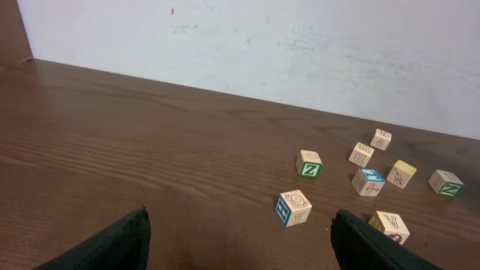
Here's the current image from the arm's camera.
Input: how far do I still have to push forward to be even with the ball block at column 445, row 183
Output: approximately 24.3 cm
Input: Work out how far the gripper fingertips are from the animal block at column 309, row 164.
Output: approximately 29.4 cm
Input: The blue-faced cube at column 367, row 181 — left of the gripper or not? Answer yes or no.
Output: no
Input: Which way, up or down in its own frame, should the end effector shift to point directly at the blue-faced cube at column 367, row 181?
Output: down
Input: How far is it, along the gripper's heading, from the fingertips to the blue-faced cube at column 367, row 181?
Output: approximately 21.5 cm
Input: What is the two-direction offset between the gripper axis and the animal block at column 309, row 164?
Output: 10.3 cm right and 13.1 cm down
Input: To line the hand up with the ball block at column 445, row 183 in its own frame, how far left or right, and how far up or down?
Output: 32.8 cm right and 16.7 cm down
